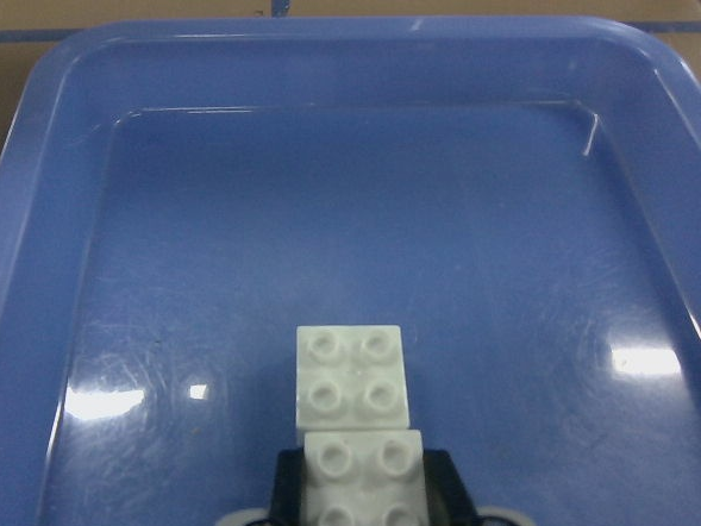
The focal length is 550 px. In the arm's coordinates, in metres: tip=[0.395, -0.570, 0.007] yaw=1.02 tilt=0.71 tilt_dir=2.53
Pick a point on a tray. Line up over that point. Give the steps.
Tray: pixel (218, 185)
Where the gripper would land: (363, 484)
Offset right in the image ≈ -0.052 m
Offset up in the image ≈ 0.119 m
Image right, in the arm's axes = (cos(yaw), sin(yaw)) = (cos(1.02), sin(1.02)) = (0.523, 0.852)
Image up, in the arm's axes = (-sin(yaw), cos(yaw)) = (-0.852, 0.523)
Move = offset right × image right + offset up × image up = -0.052 × (0.523, 0.852) + 0.119 × (-0.852, 0.523) = (-0.129, 0.018) m
Target = tip + move = (0.395, -0.570) + (-0.129, 0.018) = (0.266, -0.552) m
Length of the move = √((-0.129)² + 0.018²) = 0.130 m
Lined up before moving (within 0.02 m)? 0.130 ≥ 0.02, so no
